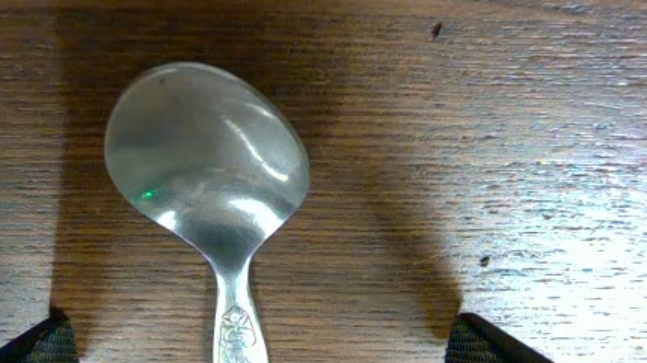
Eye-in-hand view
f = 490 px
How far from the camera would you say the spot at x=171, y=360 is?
About 3.9 inches from the camera.

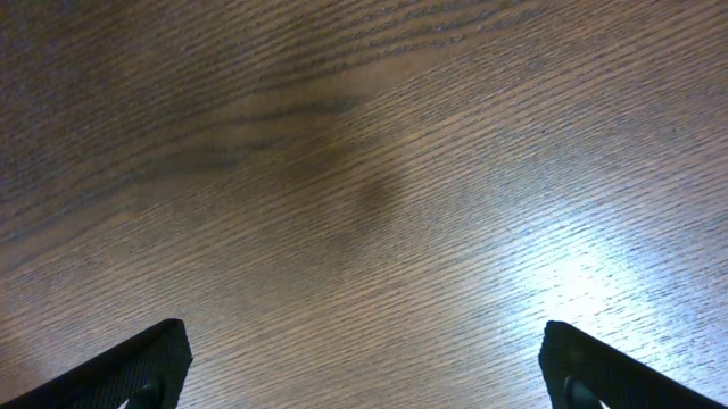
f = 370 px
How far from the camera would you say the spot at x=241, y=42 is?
About 5.5 inches from the camera.

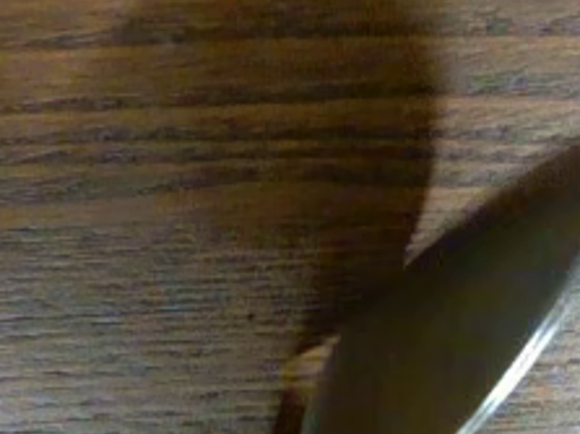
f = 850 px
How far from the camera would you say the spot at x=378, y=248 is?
About 3.3 inches from the camera.

